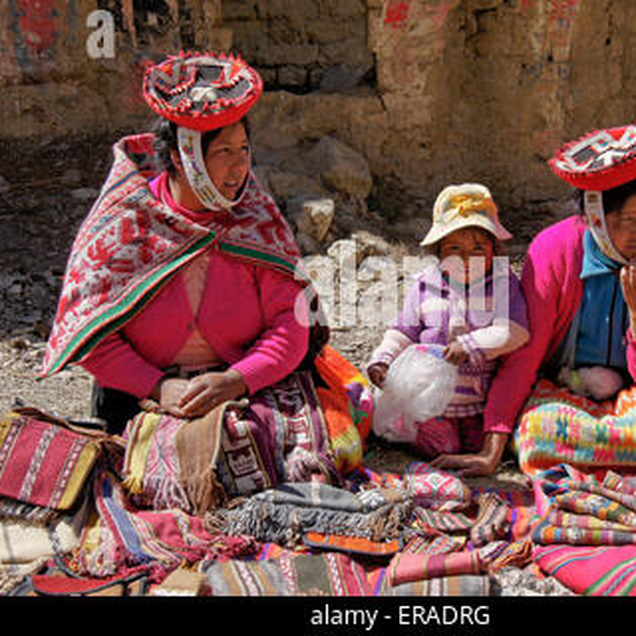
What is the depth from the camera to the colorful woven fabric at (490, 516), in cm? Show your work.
Edge pixels: (488, 493), (488, 543)
Real span across the line of sight ~ 17.4 cm
Apparent span = 543 - 493 = 50 px
Focal length ~ 800 px
Distance from the camera = focal length * real span / apparent span = 800 * 17.4 / 50 = 278.4 cm
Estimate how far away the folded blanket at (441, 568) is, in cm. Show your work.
Edge pixels: (386, 572), (481, 559)
Real span across the line of sight ~ 28.1 cm
Apparent span = sqrt((481 - 386)**2 + (572 - 559)**2) = 96 px
Distance from the camera = focal length * real span / apparent span = 800 * 28.1 / 96 = 234.2 cm
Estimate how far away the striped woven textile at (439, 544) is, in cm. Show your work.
Edge pixels: (405, 544), (466, 544)
Real span across the line of sight ~ 20.0 cm
Apparent span = 466 - 405 = 61 px
Distance from the camera = focal length * real span / apparent span = 800 * 20.0 / 61 = 262.3 cm
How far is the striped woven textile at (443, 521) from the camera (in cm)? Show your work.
Edge pixels: (413, 515), (473, 524)
Real span across the line of sight ~ 20.8 cm
Apparent span = sqrt((473 - 413)**2 + (524 - 515)**2) = 61 px
Distance from the camera = focal length * real span / apparent span = 800 * 20.8 / 61 = 272.8 cm
